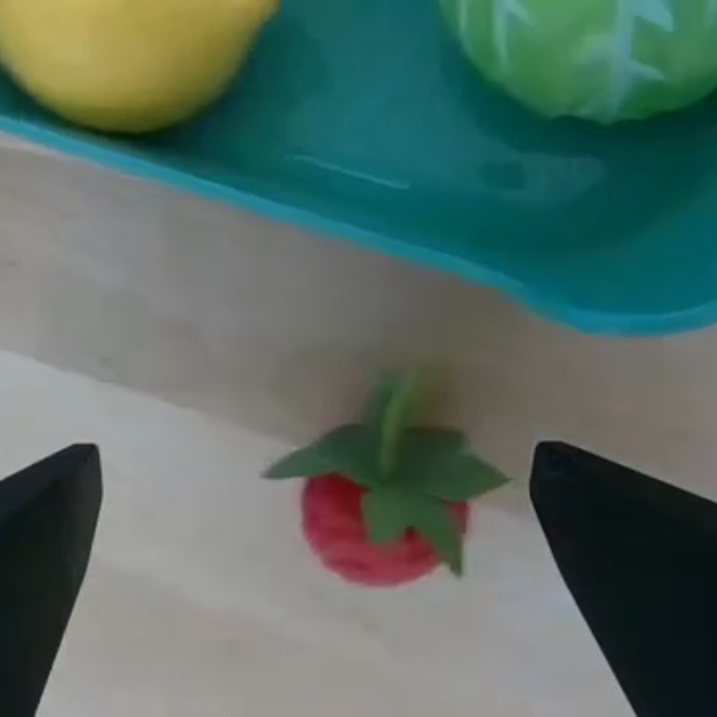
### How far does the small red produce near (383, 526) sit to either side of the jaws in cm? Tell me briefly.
Best guess: 1 centimeter to the right.

